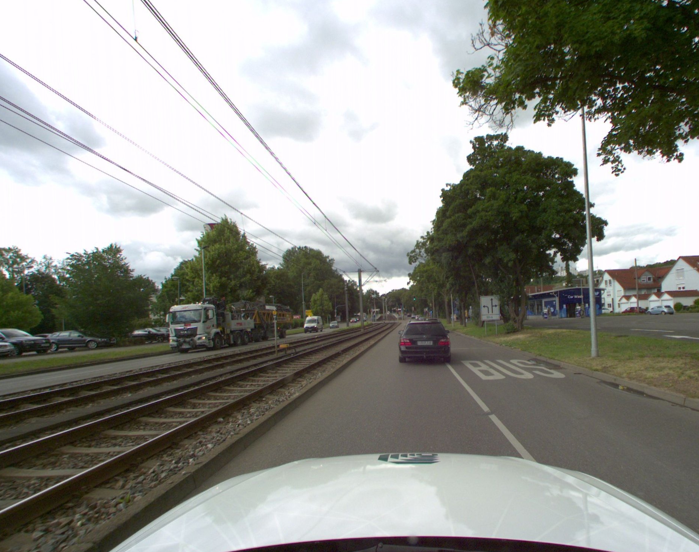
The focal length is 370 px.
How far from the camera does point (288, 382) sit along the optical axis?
28.4 feet

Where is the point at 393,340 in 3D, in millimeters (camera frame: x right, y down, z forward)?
(3282, 4560, 25794)

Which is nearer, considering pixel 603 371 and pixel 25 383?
pixel 603 371

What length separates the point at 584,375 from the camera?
823 centimetres

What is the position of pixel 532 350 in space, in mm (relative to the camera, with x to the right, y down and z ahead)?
(7042, 2801, 12954)

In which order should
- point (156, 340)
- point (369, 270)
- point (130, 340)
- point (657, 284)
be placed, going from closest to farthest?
point (130, 340), point (156, 340), point (369, 270), point (657, 284)

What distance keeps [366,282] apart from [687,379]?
127 feet

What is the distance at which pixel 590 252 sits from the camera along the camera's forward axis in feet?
33.0

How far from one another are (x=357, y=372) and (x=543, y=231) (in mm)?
14594

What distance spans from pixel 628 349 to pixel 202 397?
11.7m

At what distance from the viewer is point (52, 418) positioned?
6288mm

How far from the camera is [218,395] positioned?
7.98 metres

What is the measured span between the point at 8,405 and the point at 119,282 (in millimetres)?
25780

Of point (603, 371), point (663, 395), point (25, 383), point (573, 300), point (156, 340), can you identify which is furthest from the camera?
point (573, 300)

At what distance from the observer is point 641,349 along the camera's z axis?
9.67 meters

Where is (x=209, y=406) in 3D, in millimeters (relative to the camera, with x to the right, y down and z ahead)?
(-2526, 2404, 7005)

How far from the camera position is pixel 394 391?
7.38 metres

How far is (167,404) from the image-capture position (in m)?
7.06

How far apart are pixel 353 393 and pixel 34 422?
5.25m

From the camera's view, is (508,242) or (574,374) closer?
(574,374)

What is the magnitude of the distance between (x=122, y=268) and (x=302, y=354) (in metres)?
23.2

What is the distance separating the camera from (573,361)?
9.52 metres

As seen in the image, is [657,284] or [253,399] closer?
[253,399]
